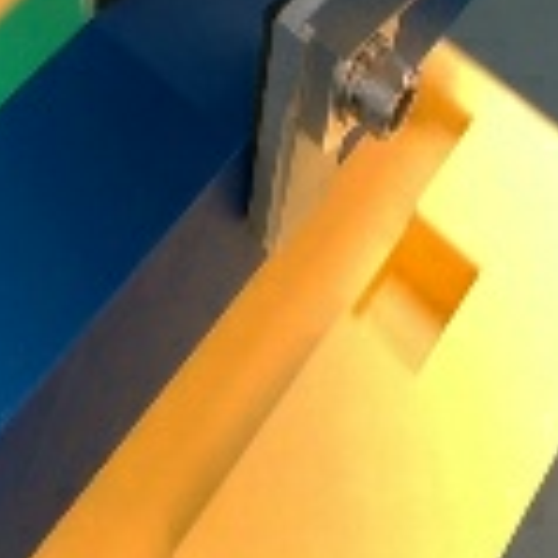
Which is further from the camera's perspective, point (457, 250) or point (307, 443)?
point (457, 250)

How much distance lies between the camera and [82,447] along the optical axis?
0.122m

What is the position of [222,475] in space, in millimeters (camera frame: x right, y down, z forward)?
(-15, 39, 194)

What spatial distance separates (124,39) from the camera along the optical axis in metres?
0.131

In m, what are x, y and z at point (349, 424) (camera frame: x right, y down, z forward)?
(0.017, 0.028, 0.195)

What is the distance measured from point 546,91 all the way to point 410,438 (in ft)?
0.539

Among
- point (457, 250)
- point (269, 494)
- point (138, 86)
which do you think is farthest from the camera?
point (457, 250)

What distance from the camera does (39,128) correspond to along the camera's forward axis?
12.0 centimetres

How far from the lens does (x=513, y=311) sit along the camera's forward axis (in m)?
0.212

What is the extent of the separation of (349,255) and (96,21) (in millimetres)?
108

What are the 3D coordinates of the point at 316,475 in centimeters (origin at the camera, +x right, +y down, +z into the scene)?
(0.9, 3.7, 18.9)

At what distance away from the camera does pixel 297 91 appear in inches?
4.29

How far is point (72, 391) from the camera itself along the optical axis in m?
0.109

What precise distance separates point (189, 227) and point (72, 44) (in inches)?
1.43

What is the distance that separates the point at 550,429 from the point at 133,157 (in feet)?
0.425

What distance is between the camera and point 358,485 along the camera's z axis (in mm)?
190

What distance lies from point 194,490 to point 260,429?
2.2 centimetres

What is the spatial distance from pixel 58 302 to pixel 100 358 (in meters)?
0.010

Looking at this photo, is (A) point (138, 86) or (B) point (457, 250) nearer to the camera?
(A) point (138, 86)

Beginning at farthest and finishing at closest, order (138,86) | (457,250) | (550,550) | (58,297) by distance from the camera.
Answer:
1. (550,550)
2. (457,250)
3. (138,86)
4. (58,297)

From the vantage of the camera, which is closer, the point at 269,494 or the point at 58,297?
the point at 58,297

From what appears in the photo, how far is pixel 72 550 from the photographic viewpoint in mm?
182

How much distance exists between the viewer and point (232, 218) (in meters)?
0.131
